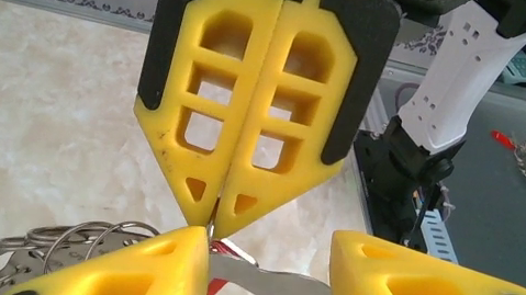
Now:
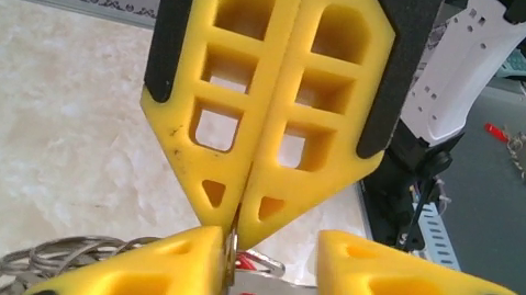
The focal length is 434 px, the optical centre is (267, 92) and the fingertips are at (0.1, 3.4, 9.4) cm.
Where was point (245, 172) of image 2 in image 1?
[223, 172]
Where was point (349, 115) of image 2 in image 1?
[315, 127]
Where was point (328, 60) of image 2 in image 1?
[298, 79]
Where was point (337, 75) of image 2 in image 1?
[305, 92]
